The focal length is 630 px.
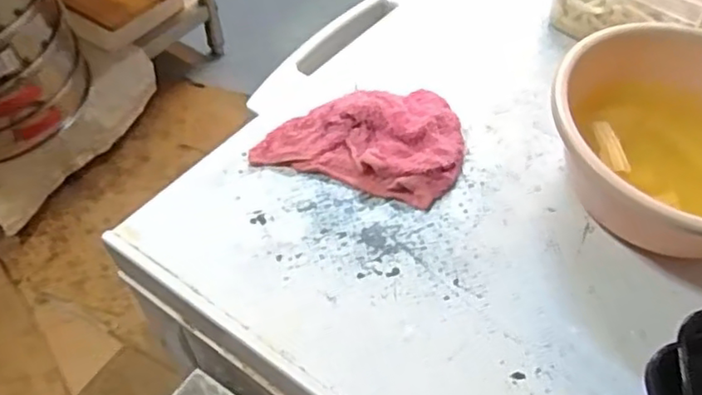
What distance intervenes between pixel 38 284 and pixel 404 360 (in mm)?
1375

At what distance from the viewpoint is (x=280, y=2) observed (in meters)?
2.417

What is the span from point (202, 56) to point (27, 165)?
66.4 cm

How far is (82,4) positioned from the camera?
5.619 feet

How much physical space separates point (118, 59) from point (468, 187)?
5.011 feet

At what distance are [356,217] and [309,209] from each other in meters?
0.043

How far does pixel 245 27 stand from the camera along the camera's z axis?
2388mm

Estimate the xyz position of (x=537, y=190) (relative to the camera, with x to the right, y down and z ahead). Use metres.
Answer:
(0.180, -0.006, 0.588)

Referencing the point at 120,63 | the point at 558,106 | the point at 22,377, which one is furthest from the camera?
the point at 120,63

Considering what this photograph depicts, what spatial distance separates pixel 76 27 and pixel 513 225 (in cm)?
167.2

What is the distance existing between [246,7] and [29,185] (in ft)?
3.475

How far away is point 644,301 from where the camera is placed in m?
0.510

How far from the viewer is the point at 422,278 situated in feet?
1.721

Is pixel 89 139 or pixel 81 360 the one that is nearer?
pixel 81 360

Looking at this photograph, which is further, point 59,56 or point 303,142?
point 59,56

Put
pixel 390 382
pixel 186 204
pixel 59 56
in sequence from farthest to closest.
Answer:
pixel 59 56
pixel 186 204
pixel 390 382

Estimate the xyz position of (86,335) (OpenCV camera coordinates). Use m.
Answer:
(-0.589, 0.313, 1.509)

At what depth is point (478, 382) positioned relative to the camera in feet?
1.542

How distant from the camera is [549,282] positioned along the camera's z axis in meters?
0.521

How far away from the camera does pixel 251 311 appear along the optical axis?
511 mm

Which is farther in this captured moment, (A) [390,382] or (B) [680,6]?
(B) [680,6]

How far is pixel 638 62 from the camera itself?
63.5cm

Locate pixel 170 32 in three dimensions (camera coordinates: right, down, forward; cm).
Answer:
(-51.9, -48.3, 192.6)
